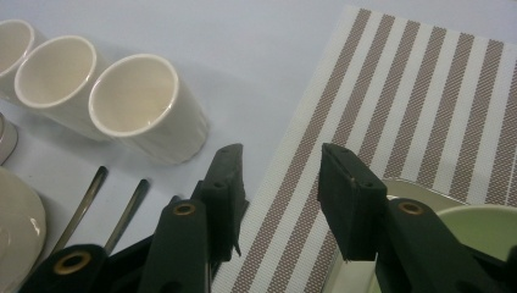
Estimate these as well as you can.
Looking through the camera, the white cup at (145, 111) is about 22.3 cm away.
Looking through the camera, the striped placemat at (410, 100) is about 21.8 cm away.
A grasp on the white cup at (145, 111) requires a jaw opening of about 5.8 cm.
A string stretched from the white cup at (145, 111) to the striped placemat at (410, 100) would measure 22.1 cm.
